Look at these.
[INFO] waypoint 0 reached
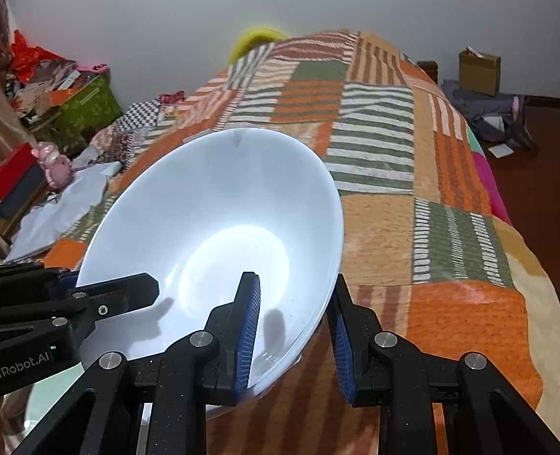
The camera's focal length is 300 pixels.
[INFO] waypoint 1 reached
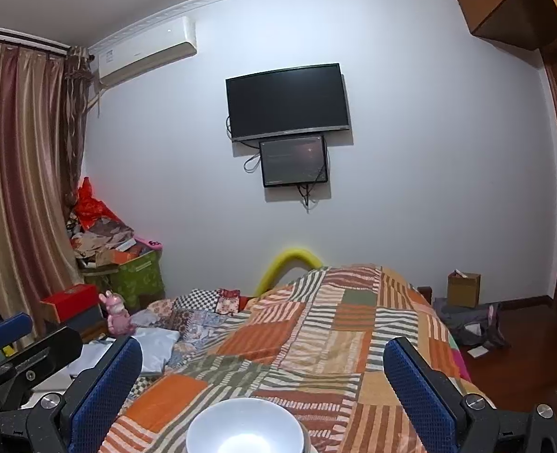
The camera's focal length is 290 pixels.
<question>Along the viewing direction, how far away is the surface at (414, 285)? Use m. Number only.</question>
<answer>1.74</answer>
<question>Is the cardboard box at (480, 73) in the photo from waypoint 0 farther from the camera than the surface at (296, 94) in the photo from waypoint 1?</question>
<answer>No.</answer>
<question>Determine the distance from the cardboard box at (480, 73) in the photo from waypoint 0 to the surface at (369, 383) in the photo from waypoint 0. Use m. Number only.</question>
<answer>1.46</answer>
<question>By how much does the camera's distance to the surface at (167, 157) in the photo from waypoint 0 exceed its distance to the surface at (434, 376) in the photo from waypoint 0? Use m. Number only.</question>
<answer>0.11</answer>
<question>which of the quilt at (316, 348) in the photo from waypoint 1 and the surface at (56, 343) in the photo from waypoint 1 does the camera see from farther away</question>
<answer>quilt at (316, 348) in the photo from waypoint 1</answer>
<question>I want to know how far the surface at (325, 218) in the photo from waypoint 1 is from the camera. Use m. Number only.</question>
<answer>1.79</answer>
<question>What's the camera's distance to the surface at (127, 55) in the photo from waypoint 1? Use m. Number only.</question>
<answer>1.73</answer>
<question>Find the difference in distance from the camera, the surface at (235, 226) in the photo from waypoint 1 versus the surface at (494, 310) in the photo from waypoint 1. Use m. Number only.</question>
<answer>0.63</answer>
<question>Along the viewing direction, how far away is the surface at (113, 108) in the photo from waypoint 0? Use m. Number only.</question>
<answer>1.56</answer>
